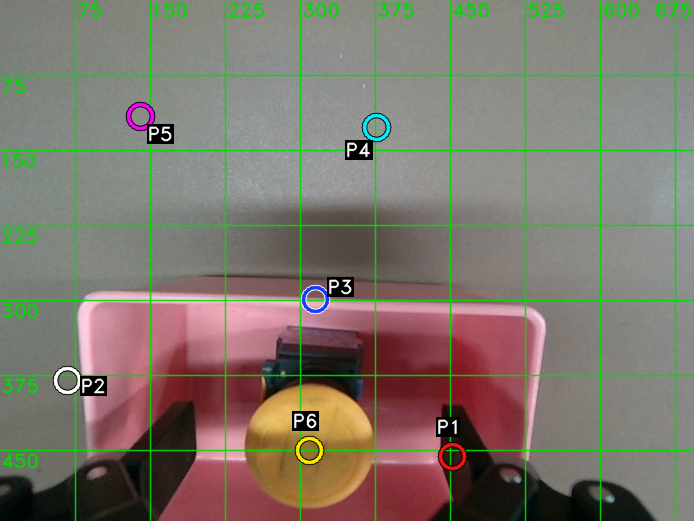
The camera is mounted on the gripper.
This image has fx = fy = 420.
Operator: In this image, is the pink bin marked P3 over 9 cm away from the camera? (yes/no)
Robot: yes
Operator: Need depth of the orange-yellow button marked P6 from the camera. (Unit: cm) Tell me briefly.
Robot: About 12.3 cm from the camera.
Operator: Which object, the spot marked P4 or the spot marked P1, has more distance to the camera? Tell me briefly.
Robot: It's the spot marked P4.
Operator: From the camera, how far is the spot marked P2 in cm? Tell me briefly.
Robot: It's about 20.3 cm away.
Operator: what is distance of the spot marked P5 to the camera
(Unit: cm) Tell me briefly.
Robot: It's about 18.9 cm away.
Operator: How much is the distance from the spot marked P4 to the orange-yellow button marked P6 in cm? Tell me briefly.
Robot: My estimate is 14.0 cm.
